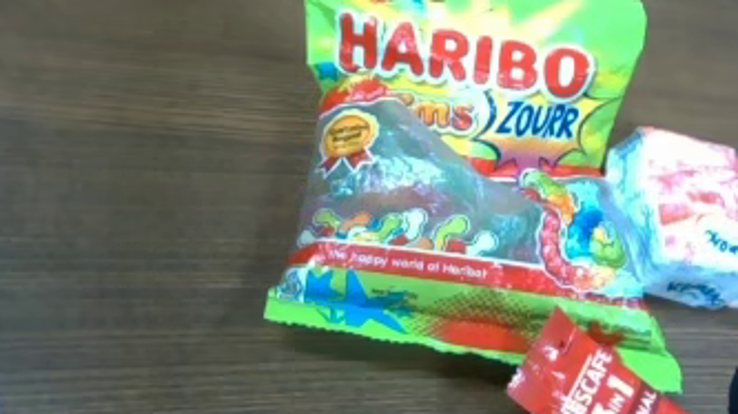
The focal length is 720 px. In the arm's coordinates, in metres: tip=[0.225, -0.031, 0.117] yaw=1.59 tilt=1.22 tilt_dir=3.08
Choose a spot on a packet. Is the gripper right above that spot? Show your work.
Packet: pixel (506, 63)
Where the gripper would land: below the picture
Error right in the picture ≈ 0.075 m
Error up in the picture ≈ 0.180 m
Picture right, in the arm's axes = (cos(yaw), sin(yaw)) = (cos(1.59), sin(1.59)) = (-0.019, 1.000)
Picture up, in the arm's axes = (-sin(yaw), cos(yaw)) = (-1.000, -0.019)
Move = error right × picture right + error up × picture up = 0.075 × (-0.019, 1.000) + 0.180 × (-1.000, -0.019) = (-0.181, 0.072) m
Goal = tip + move = (0.225, -0.031) + (-0.181, 0.072) = (0.044, 0.041) m
Distance to move = √((-0.181)² + 0.072²) = 0.195 m
Lined up (within 0.02 m)? 0.195 ≥ 0.02, so no
